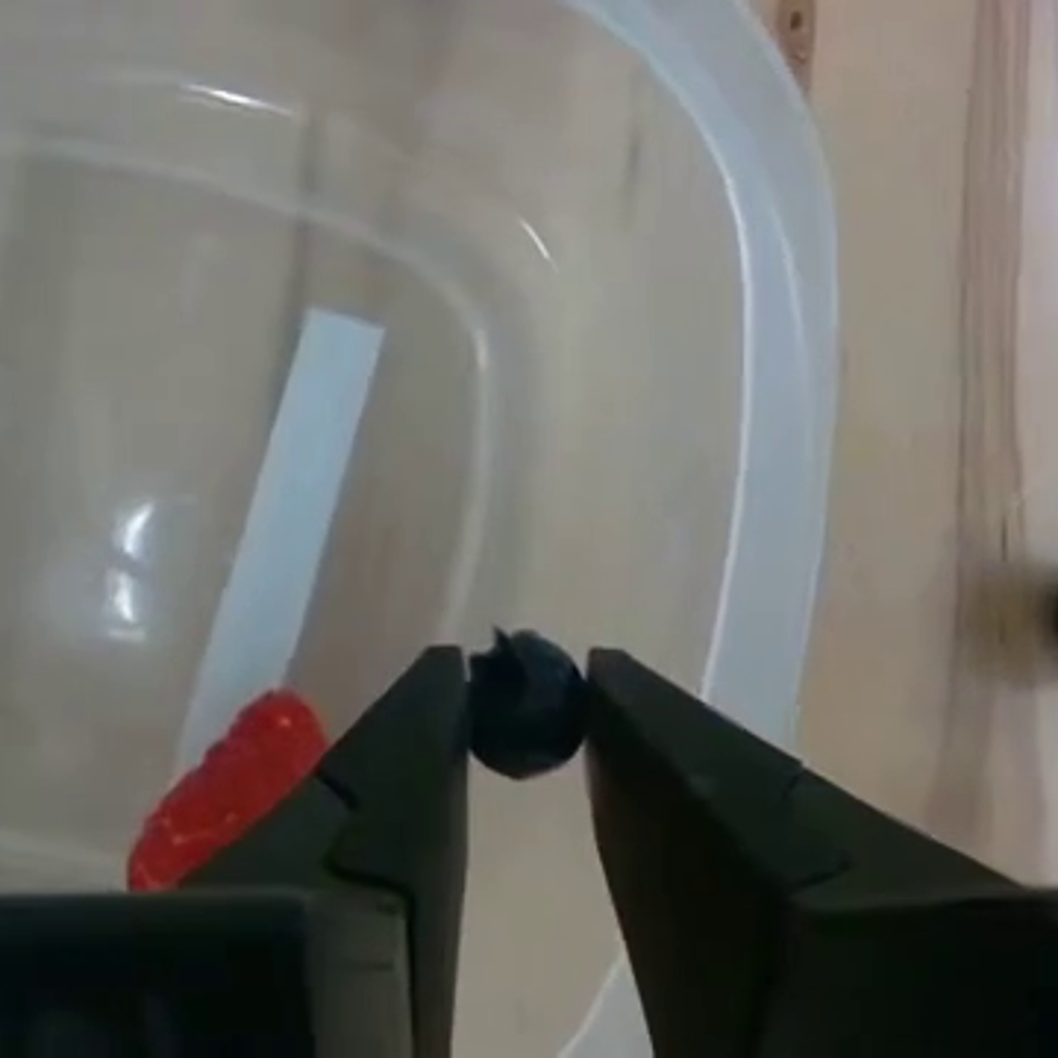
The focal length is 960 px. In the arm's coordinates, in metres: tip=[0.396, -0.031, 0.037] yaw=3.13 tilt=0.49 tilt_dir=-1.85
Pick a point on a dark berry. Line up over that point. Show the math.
Dark berry: at (524, 706)
Where the gripper would land: (547, 690)
Gap right in the image ≈ -0.004 m
Gap up in the image ≈ -0.001 m
Image right, in the arm's axes = (cos(yaw), sin(yaw)) = (cos(3.13), sin(3.13)) = (-1.000, 0.012)
Image up, in the arm's axes = (-sin(yaw), cos(yaw)) = (-0.012, -1.000)
Move = gap right × image right + gap up × image up = -0.004 × (-1.000, 0.012) + (-0.001) × (-0.012, -1.000) = (0.004, 0.001) m
Target = tip + move = (0.396, -0.031) + (0.004, 0.001) = (0.400, -0.030) m
Length of the move = √(0.004² + 0.001²) = 0.004 m
Lined up before the move (within 0.02 m)? 0.004 < 0.02, so yes
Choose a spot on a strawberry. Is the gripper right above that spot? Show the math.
Strawberry: at (233, 792)
Where the gripper would land: (547, 690)
Gap right in the image ≈ -0.037 m
Gap up in the image ≈ -0.014 m
Image right, in the arm's axes = (cos(yaw), sin(yaw)) = (cos(3.13), sin(3.13)) = (-1.000, 0.012)
Image up, in the arm's axes = (-sin(yaw), cos(yaw)) = (-0.012, -1.000)
Move = gap right × image right + gap up × image up = -0.037 × (-1.000, 0.012) + (-0.014) × (-0.012, -1.000) = (0.037, 0.014) m
Target = tip + move = (0.396, -0.031) + (0.037, 0.014) = (0.433, -0.017) m
Length of the move = √(0.037² + 0.014²) = 0.040 m
Lined up (within 0.02 m)? 0.040 ≥ 0.02, so no
